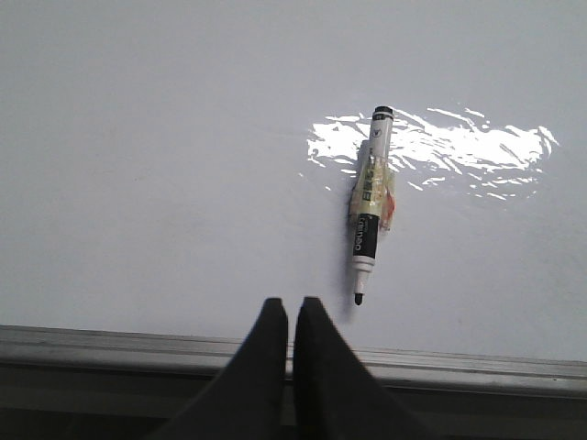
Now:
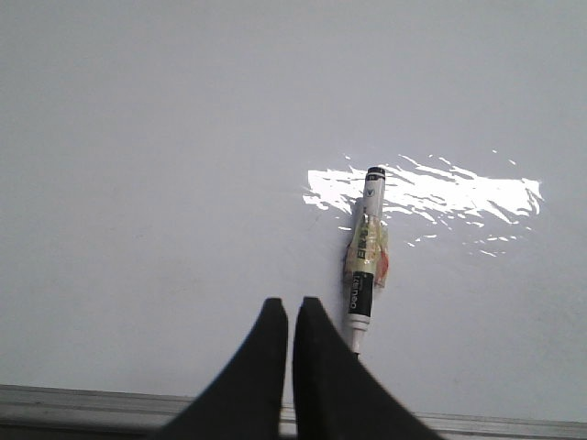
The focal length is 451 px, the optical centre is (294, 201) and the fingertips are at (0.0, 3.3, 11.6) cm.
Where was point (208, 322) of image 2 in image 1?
[212, 264]
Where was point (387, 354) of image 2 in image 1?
[391, 295]
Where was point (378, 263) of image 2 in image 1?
[383, 205]
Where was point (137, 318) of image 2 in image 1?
[139, 260]
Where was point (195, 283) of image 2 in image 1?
[198, 226]
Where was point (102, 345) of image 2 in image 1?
[104, 286]
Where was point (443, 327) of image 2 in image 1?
[449, 269]
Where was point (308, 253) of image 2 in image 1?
[312, 196]
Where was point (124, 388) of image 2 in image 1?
[128, 328]
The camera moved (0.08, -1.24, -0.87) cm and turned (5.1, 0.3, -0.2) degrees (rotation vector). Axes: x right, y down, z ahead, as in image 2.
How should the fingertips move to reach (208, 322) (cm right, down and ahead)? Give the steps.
In image 1: (212, 264)
Lens distortion: small, but there's too little parallax to triangulate reliably
Depth ≈ 30.0 cm
Right of the camera = (x - centre x) × depth / focal length = (208 - 294) × 30.0 / 451 = -5.7 cm
Down from the camera = (y - centre y) × depth / focal length = (322 - 201) × 30.0 / 451 = 8.0 cm
From the fingertips = (right, down, depth) - fingertips = (-5.7, 8.0, 30.0) - (0.0, 3.3, 11.6) = (-5.7, 4.7, 18.4) cm
Between the fingers? no
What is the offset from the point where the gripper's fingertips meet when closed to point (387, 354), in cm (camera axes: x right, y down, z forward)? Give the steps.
In image 1: (391, 295)
Lens distortion: small, but there's too little parallax to triangulate reliably
Depth ≈ 30.1 cm
Right of the camera = (x - centre x) × depth / focal length = (387 - 294) × 30.1 / 451 = 6.2 cm
Down from the camera = (y - centre y) × depth / focal length = (354 - 201) × 30.1 / 451 = 10.2 cm
From the fingertips = (right, down, depth) - fingertips = (6.2, 10.2, 30.1) - (0.0, 3.3, 11.6) = (6.2, 6.9, 18.5) cm
Between the fingers? no
